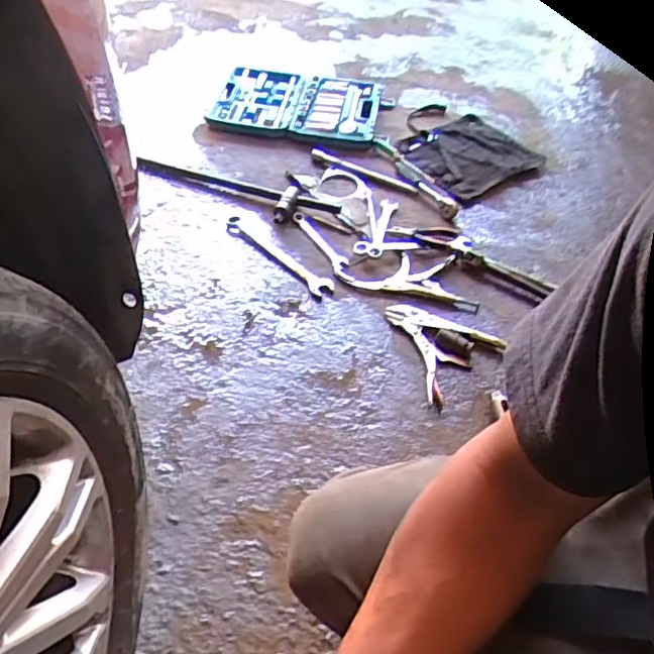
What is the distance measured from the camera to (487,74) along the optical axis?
5.028ft

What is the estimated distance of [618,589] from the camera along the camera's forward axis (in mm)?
430

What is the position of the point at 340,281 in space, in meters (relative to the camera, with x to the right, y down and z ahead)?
(0.024, -0.081, 1.084)

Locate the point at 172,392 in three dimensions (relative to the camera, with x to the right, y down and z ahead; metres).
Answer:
(-0.234, 0.099, 0.929)

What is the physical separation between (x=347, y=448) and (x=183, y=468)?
0.758 ft

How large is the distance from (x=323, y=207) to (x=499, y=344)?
440mm

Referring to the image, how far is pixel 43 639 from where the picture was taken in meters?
0.439

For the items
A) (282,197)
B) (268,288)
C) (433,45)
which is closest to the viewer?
(268,288)

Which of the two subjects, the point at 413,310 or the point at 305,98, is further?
the point at 305,98

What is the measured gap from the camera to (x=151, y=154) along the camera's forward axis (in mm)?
1864

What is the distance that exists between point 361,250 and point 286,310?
186mm

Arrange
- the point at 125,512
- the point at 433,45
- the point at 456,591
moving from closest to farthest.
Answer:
the point at 456,591 < the point at 125,512 < the point at 433,45

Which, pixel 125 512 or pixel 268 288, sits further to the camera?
pixel 268 288

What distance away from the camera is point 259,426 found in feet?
2.940

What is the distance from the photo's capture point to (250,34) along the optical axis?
1.654 meters

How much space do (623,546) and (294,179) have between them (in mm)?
974

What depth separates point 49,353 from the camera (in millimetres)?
369

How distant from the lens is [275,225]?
1.168 meters

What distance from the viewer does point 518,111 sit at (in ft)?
4.774

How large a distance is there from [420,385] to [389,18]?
113.4cm

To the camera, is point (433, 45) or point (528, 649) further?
point (433, 45)

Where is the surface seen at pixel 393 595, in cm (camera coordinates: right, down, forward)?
(4.3, 17.5, 39.9)

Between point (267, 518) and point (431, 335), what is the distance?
39.6cm
